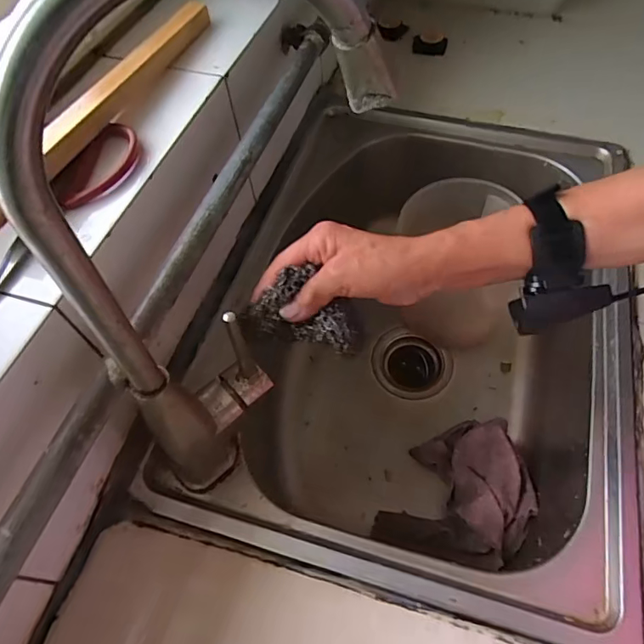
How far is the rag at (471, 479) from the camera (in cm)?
54.7
